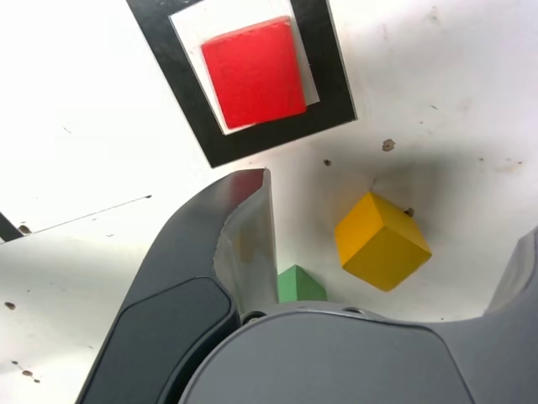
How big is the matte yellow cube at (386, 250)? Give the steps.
Actual size: about 5.4 cm
Edge pixels: (347, 216), (411, 273)
Size in the image = sqrt((411 - 347)^2 + (273 - 216)^2) = 86 px
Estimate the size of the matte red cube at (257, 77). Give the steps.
Actual size: about 4.1 cm
Edge pixels: (244, 27), (268, 120)
Size in the image = sqrt((268 - 244)^2 + (120 - 27)^2) = 96 px
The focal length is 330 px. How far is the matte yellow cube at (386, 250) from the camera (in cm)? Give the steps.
Depth = focal length * actual size / size in the image = 330 * 5.4 / 86 = 20.7 cm
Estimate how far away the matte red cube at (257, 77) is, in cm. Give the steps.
Depth = focal length * actual size / size in the image = 330 * 4.1 / 96 = 14.1 cm
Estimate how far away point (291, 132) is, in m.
0.203
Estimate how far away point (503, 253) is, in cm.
24.4
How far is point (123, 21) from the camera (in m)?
0.175
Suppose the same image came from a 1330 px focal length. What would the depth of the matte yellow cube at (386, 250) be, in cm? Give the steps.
Depth = focal length * actual size / size in the image = 1330 * 5.4 / 86 = 83.5 cm
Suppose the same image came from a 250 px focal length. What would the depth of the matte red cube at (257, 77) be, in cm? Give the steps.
Depth = focal length * actual size / size in the image = 250 * 4.1 / 96 = 10.7 cm
